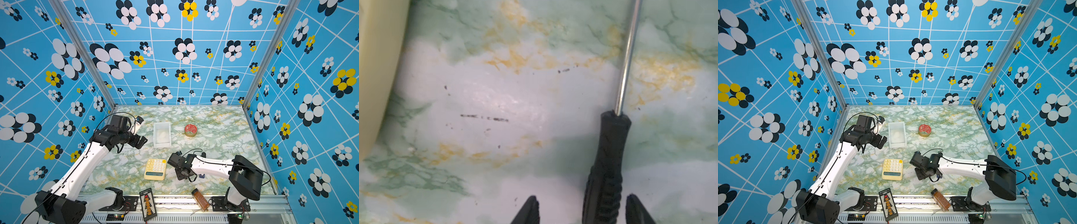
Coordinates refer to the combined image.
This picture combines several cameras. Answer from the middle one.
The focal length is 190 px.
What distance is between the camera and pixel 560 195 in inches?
4.90

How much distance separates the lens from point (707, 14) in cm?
7.6

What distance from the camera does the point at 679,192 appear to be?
0.106 meters

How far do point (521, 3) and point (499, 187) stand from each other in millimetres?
102

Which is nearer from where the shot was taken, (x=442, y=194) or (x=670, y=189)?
(x=670, y=189)

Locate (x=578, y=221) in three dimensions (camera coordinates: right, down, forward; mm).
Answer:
(27, 66, 128)

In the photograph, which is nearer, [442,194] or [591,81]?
[591,81]

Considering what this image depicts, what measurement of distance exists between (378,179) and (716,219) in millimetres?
214

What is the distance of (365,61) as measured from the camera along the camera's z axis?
0.102 meters

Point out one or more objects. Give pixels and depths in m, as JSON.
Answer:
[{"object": "screwdriver", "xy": [610, 148], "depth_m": 0.096}]

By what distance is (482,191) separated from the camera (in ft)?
0.447

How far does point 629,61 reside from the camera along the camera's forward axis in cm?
9.1

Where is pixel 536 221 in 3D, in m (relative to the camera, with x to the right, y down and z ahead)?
(0.000, 0.042, 0.086)

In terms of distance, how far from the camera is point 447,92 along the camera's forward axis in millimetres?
120

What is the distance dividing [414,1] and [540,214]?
5.22 inches

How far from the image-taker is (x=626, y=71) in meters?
0.092

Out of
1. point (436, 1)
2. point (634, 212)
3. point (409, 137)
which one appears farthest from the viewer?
point (409, 137)
